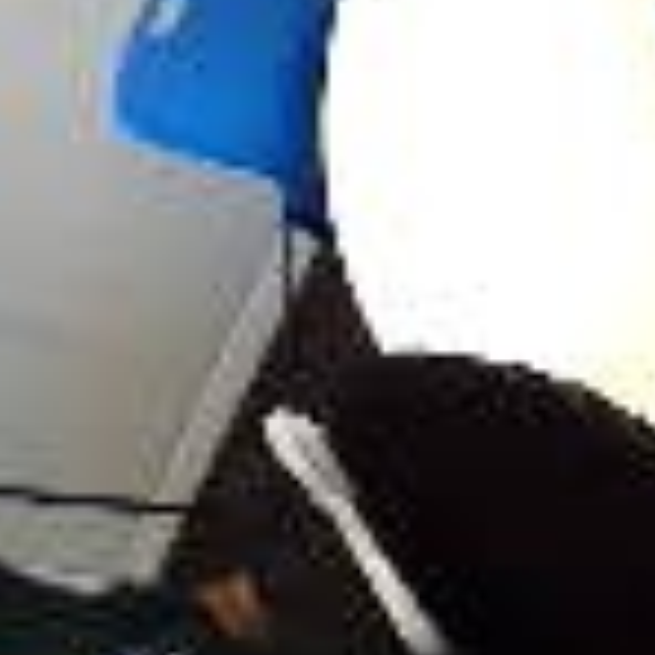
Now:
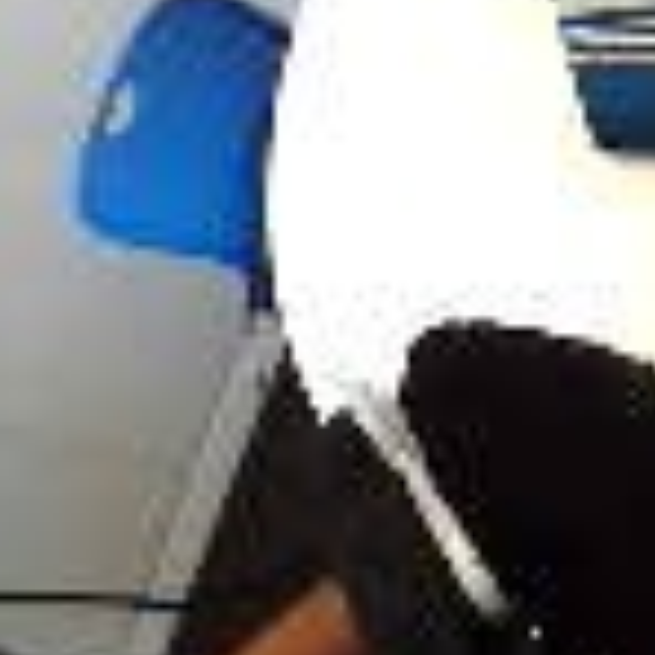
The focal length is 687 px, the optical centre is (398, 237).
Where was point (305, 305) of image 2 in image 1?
[376, 196]
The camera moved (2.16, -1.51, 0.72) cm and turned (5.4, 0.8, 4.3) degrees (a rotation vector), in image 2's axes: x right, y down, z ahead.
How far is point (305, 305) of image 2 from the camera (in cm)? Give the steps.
Match in image 1: (376, 196)
Lens distortion: small
Without the rotation = (376, 196) rotated by (-5.4, -0.8, -4.3) degrees = (366, 263)
Shift in x = 366 - 305 = 61 px
Pixels from centre = 366 - 398 = -32 px
Depth = (focal length * move right - pixels from centre * move ahead) / shift = (687 * 2.16 - (-32) * 0.72) / 61 = (1483.92 - (-23.04)) / 61 = 1506.96 / 61 = 24.7 cm
